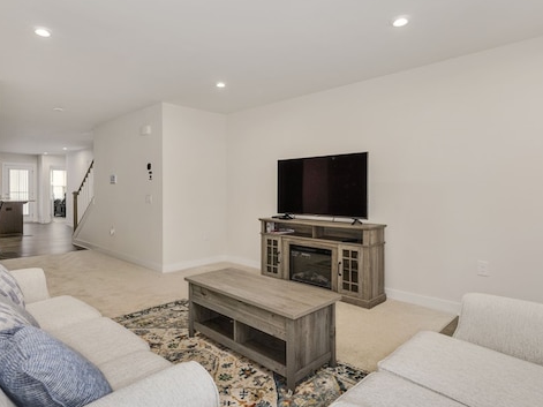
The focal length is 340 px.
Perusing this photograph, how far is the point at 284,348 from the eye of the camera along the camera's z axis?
222cm

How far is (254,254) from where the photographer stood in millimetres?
5222

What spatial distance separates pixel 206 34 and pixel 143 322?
2471mm

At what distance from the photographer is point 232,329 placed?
249 cm

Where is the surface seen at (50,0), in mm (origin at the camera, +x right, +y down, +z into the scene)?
(-1476, -1350, 2197)

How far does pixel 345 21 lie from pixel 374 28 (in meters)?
0.28

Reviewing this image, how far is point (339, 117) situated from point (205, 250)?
111 inches

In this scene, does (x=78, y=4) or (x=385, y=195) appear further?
(x=385, y=195)

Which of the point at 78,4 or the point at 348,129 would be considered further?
the point at 348,129

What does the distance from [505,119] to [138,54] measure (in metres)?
3.33

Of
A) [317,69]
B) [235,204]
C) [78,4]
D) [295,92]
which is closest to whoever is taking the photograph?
[78,4]

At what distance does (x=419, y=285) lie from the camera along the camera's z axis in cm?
364

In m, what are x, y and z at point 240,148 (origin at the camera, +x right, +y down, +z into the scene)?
(-0.51, -0.88, 5.42)

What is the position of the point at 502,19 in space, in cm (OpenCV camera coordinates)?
(170, -137, 270)

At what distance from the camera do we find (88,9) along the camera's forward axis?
232 centimetres

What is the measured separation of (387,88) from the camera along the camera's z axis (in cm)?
385

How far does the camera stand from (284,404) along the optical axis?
1829 millimetres

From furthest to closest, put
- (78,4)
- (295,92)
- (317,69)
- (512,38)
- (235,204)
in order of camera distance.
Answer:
(235,204) > (295,92) > (317,69) > (512,38) > (78,4)

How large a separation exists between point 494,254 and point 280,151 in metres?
2.76

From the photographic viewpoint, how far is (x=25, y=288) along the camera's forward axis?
220 centimetres

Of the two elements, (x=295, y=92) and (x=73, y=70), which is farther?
(x=295, y=92)

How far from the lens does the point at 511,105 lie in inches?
124

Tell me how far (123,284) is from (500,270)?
4.00 meters
